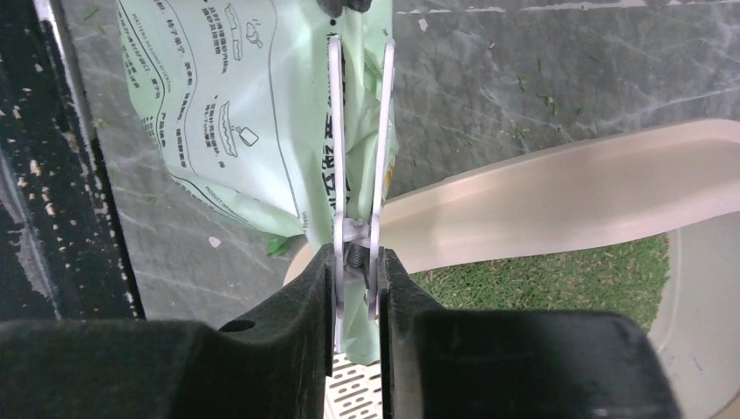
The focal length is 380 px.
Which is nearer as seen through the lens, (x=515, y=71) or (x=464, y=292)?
(x=515, y=71)

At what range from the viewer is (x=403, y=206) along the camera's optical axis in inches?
9.40

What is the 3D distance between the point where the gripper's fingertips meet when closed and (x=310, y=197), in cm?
3.7

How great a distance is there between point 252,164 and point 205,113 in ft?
0.109

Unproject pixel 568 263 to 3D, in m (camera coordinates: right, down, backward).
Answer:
(0.175, 0.050, -0.343)

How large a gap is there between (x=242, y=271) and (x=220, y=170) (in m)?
0.182

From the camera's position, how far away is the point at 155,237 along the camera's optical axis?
0.317 m

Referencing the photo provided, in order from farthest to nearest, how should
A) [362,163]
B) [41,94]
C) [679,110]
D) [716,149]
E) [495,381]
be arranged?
[679,110] → [41,94] → [716,149] → [362,163] → [495,381]

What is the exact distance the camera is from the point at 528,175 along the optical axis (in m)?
0.237

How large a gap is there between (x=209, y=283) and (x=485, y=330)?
343 millimetres

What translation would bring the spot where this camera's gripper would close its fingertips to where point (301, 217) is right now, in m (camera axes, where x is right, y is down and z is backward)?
(-0.028, -0.014, -0.020)

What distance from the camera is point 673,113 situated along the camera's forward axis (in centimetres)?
32.3

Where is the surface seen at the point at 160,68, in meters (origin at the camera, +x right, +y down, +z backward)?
(-0.105, -0.068, -0.182)

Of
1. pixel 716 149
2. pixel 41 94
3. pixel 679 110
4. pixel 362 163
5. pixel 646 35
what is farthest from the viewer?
pixel 679 110

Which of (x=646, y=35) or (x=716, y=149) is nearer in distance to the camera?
(x=716, y=149)

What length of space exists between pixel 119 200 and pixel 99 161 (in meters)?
0.033

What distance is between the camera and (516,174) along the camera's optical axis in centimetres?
23.7

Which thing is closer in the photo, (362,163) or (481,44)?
(362,163)

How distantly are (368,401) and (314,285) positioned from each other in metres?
0.212

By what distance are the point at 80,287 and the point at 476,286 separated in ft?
1.131

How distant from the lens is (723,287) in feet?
1.027

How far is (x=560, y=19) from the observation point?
292mm

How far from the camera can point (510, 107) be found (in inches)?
12.19

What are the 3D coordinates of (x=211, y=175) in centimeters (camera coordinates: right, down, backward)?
(-7.7, -1.5, -17.6)

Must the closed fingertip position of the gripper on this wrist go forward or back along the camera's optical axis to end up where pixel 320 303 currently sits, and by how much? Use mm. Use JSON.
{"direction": "back", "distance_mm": 61}

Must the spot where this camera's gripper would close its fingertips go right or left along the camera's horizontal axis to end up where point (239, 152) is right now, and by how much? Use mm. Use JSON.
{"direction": "left", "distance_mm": 55}

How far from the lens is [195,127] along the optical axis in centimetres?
17.4
